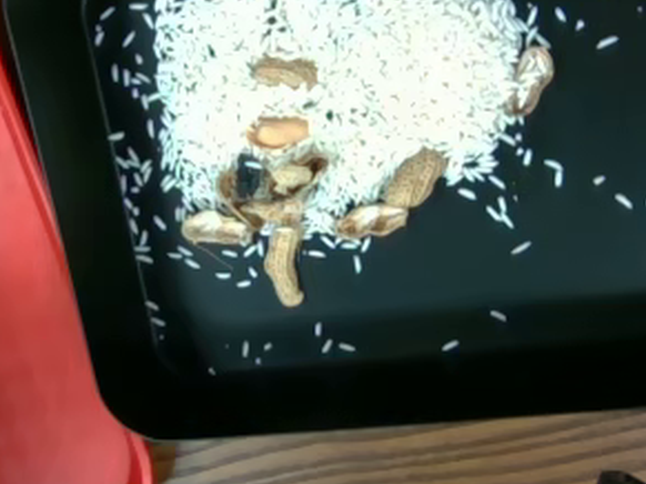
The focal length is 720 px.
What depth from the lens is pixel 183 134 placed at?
0.274m

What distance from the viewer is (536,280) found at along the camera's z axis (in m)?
0.273

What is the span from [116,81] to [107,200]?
0.047 metres

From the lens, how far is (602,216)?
264mm

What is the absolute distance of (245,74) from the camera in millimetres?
265

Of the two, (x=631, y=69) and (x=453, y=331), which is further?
(x=453, y=331)

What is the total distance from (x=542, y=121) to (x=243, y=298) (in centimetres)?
12.9

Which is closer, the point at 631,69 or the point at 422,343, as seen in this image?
the point at 631,69

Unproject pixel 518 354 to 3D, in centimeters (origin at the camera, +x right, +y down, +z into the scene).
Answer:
(7.2, 4.2, 27.8)

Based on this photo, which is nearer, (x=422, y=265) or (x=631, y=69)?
(x=631, y=69)

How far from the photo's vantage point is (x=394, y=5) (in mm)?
254

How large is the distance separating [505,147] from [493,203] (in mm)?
20

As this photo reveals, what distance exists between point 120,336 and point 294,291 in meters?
0.071

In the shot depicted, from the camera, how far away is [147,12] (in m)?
0.265

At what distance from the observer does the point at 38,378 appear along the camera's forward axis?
31.1cm

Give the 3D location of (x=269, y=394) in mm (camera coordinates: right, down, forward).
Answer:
(-22, 60, 286)

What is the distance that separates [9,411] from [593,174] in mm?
264

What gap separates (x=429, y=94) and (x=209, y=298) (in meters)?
0.116

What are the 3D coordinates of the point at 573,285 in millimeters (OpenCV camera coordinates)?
(89, 16, 271)

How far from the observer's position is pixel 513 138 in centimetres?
26.1

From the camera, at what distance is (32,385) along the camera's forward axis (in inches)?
12.31
